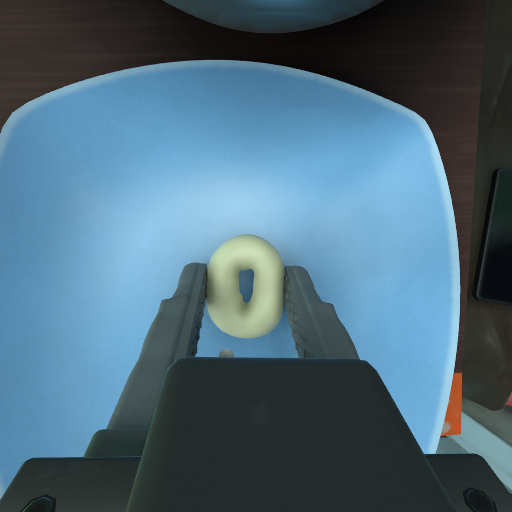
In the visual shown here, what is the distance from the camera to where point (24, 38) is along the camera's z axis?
0.188 metres

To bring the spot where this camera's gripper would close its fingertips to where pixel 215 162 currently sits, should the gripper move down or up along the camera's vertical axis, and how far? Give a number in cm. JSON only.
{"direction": "up", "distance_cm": 6.6}

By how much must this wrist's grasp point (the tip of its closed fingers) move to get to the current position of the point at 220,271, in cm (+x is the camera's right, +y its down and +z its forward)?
(-1.1, -0.5, -1.3)

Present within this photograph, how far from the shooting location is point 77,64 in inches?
7.48

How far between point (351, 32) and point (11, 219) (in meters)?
0.219

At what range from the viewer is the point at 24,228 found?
17.4cm

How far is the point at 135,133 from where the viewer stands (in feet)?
0.590

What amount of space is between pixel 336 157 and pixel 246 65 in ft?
0.224

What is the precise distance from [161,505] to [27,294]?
0.614 ft

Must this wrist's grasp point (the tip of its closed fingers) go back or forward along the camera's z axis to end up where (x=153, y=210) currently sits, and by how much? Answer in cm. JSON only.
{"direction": "forward", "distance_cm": 2.3}

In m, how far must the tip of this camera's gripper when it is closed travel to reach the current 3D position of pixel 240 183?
0.060

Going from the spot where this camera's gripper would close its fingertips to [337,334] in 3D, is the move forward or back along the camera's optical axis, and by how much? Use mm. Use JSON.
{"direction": "back", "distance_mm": 57}

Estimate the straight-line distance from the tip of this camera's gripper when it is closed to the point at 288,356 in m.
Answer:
0.062

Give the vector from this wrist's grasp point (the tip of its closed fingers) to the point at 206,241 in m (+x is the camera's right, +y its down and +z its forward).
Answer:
(-0.024, -0.020, 0.025)

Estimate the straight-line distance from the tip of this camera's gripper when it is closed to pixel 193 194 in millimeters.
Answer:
62

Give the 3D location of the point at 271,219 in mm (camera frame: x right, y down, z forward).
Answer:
(9, -22, 196)

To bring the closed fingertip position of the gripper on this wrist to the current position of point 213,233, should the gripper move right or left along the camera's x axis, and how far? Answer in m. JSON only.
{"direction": "left", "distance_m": 0.019}

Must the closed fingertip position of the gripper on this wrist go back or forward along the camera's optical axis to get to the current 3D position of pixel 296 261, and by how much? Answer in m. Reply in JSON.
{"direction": "forward", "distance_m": 0.029}

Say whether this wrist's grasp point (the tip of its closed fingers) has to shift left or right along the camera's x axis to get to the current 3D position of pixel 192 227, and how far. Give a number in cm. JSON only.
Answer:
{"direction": "left", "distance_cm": 3.2}

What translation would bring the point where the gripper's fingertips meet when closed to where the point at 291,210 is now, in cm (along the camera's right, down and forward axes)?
(2.6, -3.9, 2.8)
